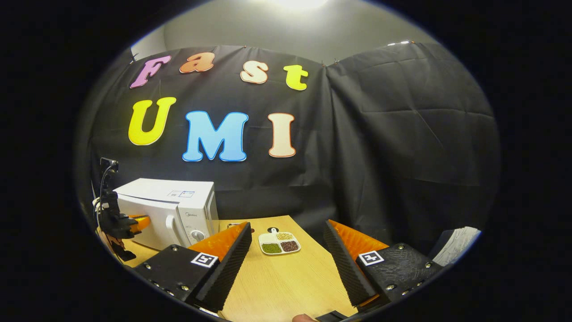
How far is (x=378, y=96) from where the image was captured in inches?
23.82

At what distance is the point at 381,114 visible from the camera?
1.998 ft

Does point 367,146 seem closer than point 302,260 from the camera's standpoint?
No

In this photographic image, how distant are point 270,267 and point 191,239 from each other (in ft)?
0.864

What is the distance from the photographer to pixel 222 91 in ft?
2.164

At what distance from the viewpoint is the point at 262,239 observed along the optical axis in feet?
1.622

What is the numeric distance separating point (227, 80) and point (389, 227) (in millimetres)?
1353

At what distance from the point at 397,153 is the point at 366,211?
1.319 ft

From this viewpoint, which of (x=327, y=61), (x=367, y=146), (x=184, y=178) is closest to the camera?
(x=184, y=178)

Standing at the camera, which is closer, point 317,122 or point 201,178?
point 201,178

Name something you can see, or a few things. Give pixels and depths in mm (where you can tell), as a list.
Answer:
- microwave (170,208): 275 mm
- wooden table (286,281)

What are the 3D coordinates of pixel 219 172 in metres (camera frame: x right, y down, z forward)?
(-0.348, 0.049, 0.681)

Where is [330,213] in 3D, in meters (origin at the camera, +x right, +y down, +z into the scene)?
(0.281, 0.369, 0.851)

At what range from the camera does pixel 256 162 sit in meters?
0.758

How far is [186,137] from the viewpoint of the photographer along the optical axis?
1.954ft

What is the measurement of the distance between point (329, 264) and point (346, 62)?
1335 millimetres

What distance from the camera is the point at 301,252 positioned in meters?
0.420

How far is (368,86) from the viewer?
0.647 metres
